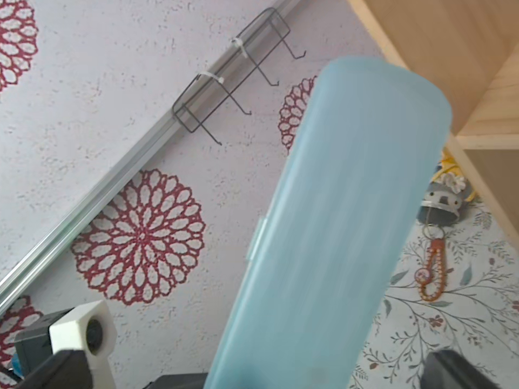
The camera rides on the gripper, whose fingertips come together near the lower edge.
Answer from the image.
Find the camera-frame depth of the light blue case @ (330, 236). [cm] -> Looks like 19.5 cm.
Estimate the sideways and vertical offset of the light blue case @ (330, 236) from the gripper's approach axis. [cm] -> It's 3.9 cm right and 3.1 cm down in the gripper's frame.
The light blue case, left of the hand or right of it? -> Easy: right.
